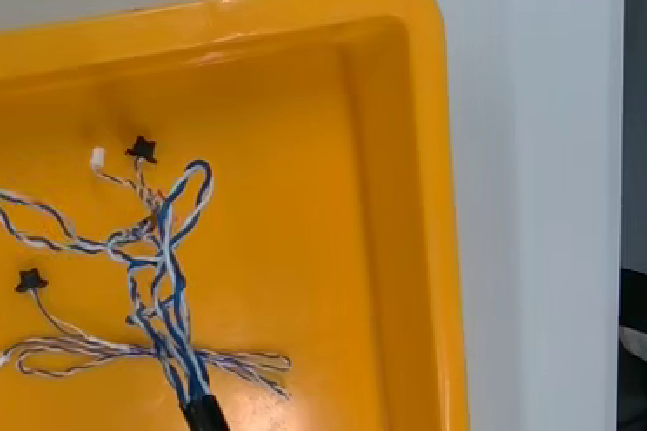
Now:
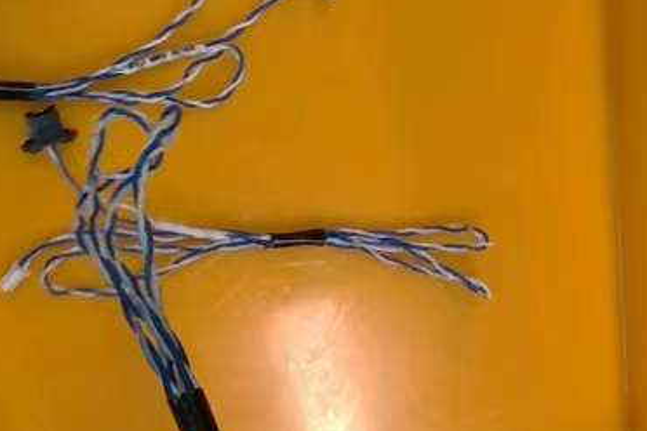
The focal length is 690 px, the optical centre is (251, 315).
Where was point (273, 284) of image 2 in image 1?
[156, 379]
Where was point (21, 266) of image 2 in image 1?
[5, 354]
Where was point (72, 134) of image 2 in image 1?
[45, 283]
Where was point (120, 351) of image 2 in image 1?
[58, 411]
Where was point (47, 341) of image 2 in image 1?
[14, 400]
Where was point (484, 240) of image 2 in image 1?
[288, 364]
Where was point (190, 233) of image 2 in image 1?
[107, 345]
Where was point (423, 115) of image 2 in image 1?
[251, 289]
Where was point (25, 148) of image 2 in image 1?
[16, 289]
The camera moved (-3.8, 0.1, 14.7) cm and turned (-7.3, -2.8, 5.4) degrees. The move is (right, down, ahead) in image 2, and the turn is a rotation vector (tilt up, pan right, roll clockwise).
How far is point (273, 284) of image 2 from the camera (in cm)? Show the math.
Same point in image 1: (156, 379)
Lens distortion: small
Corrected for the turn = (156, 379) rotated by (7.3, 2.8, -5.4) degrees = (193, 298)
Disparity in x = 193 - 273 = -80 px
Pixels from centre = 193 - 251 = -58 px
Depth = (focal length × move right - pixels from centre × move ahead) / disparity = (690 × (-3.8) - (-58) × 14.7) / (-80) = (-2622 - (-852.6)) / (-80) = -1769.4 / (-80) = 22.1 cm
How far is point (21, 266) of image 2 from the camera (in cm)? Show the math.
Same point in image 1: (5, 354)
Lens distortion: small
Corrected for the turn = (5, 354) rotated by (7.3, 2.8, -5.4) degrees = (43, 287)
Disparity in x = 43 - 21 = 22 px
Pixels from centre = 43 - 251 = -208 px
Depth = (focal length × move right - pixels from centre × move ahead) / disparity = (690 × (-3.8) - (-208) × 14.7) / 22 = (-2622 - (-3057.6)) / 22 = 435.6 / 22 = 19.8 cm
